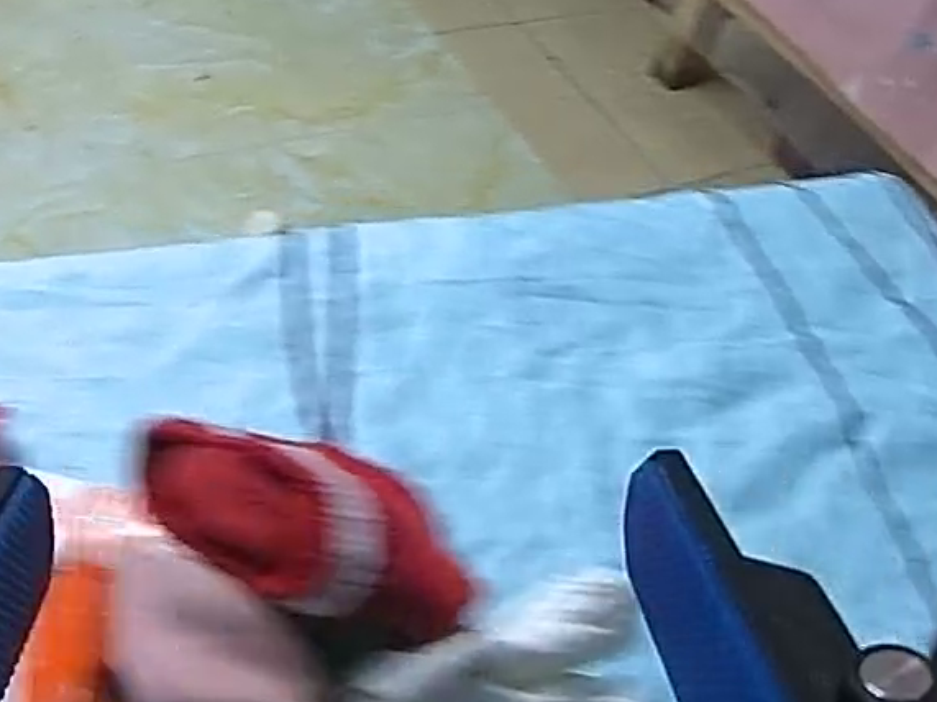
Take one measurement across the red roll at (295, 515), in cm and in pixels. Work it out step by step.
Physical size ≈ 7.1 cm
Edges: (160, 420), (460, 630)
Apparent size = √((460 - 160)² + (630 - 420)²) = 366 px
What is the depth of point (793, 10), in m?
1.471
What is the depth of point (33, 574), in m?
0.104
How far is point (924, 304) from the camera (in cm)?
32.9
